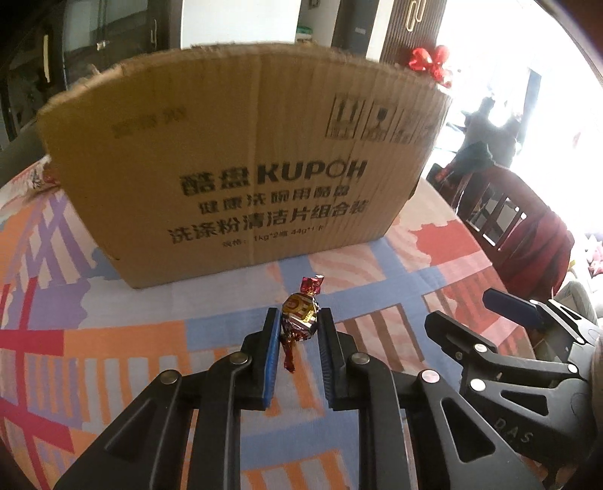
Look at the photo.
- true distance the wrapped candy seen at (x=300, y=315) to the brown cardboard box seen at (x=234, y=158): 8.3 cm
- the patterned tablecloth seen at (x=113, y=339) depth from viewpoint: 12.4 cm
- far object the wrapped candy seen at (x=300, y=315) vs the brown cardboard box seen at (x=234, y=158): the wrapped candy
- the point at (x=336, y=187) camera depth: 13.5 cm
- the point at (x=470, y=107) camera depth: 212.3 cm
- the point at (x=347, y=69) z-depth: 7.3 cm
